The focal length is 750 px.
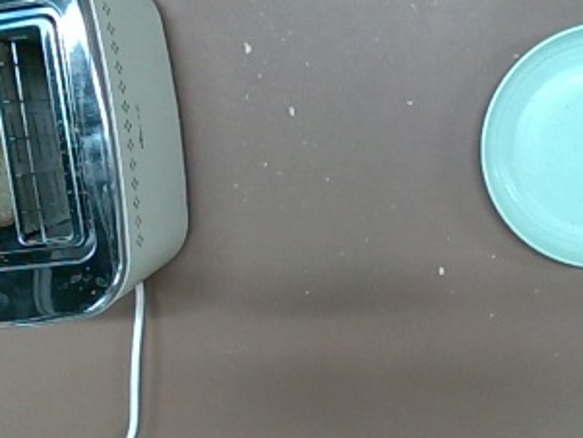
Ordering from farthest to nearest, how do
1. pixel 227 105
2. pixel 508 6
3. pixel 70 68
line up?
1. pixel 227 105
2. pixel 508 6
3. pixel 70 68

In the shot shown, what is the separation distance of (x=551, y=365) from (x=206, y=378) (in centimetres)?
30.6

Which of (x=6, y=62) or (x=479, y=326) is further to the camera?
(x=479, y=326)

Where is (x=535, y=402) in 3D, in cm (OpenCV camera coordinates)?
(21.4, 16.0, 65.6)

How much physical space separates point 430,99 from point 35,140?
1.037ft

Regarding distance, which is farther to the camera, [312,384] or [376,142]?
[312,384]

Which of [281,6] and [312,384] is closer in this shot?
[281,6]

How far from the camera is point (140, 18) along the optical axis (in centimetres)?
57.5

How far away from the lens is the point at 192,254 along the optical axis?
671mm

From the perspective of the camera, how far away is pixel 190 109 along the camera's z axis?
650 mm

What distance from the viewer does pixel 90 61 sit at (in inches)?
18.52

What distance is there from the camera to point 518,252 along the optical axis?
636mm

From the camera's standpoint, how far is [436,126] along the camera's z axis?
62.8 cm

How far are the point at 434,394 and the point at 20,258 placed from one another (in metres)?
0.372

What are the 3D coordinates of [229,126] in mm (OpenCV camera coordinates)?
(-53, -80, 649)

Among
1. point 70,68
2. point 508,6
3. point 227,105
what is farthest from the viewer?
point 227,105

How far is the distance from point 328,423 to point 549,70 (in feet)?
1.184

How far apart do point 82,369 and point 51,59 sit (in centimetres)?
33.6

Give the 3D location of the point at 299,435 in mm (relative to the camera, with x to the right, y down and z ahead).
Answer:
(8, 196, 687)

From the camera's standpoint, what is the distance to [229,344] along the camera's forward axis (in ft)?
2.234

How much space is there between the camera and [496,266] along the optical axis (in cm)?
64.0

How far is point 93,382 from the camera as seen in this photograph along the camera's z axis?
2.307 feet

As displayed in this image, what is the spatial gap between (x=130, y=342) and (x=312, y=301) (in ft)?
0.565
